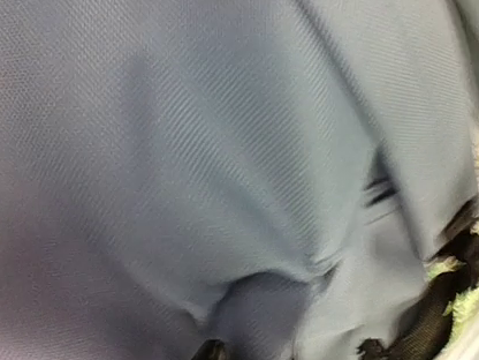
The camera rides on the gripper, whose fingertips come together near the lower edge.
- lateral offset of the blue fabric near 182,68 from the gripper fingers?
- 3.1 cm to the left
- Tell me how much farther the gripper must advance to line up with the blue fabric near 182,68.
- approx. 4.0 cm
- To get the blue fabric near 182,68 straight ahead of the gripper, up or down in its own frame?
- up
